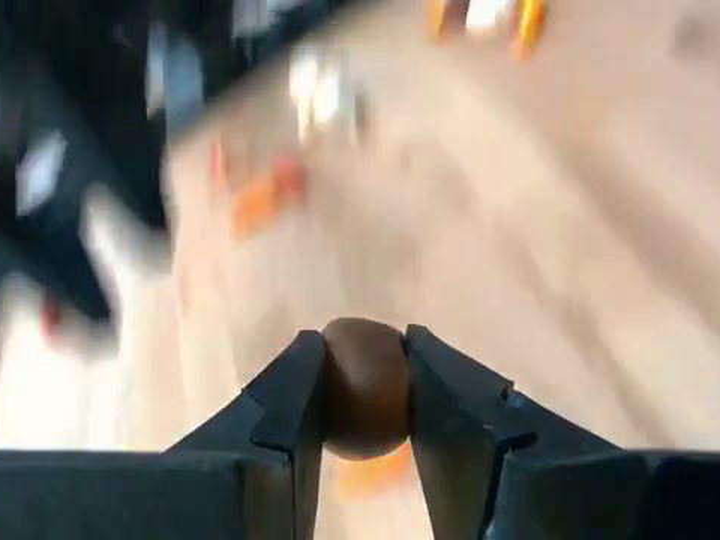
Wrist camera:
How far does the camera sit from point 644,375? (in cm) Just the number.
22.1
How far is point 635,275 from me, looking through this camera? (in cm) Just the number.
24.4
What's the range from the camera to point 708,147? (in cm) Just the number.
26.0
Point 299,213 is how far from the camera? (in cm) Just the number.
36.9
